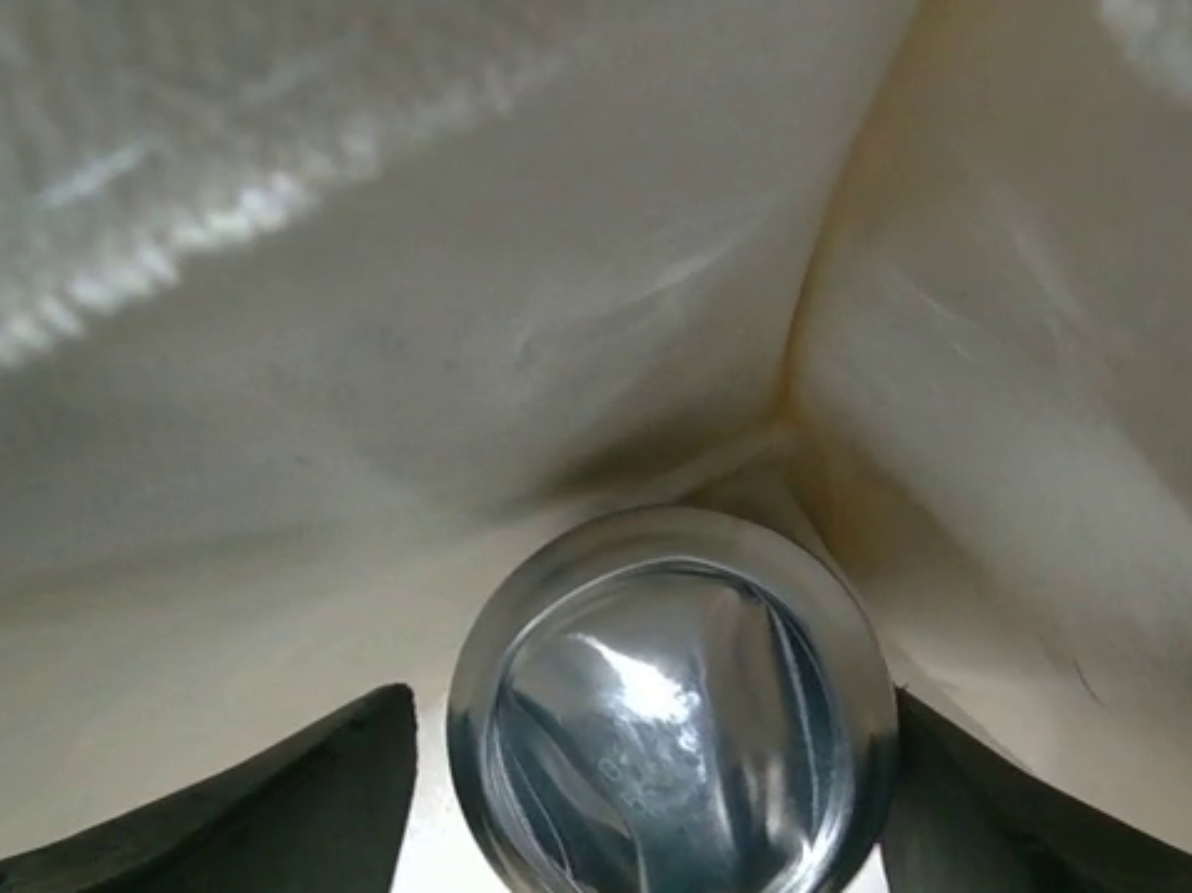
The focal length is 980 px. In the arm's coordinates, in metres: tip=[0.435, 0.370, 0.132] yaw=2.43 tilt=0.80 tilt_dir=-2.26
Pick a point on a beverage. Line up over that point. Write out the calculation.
Beverage: at (672, 734)
Spot straight below the gripper: (637, 704)
Offset right in the picture: about 0.007 m
Offset up in the picture: about 0.003 m
Picture right, in the arm's axes = (cos(yaw), sin(yaw)) = (cos(2.43), sin(2.43)) = (-0.757, 0.653)
Picture up, in the arm's axes = (-sin(yaw), cos(yaw)) = (-0.653, -0.757)
Move = offset right * picture right + offset up * picture up = 0.007 * (-0.757, 0.653) + 0.003 * (-0.653, -0.757) = (-0.007, 0.002) m
Target = tip + move = (0.435, 0.370) + (-0.007, 0.002) = (0.428, 0.372) m
Length of the move = sqrt((-0.007)^2 + 0.002^2) = 0.007 m
Lined up to begin with (within 0.02 m)? 0.007 < 0.02, so yes
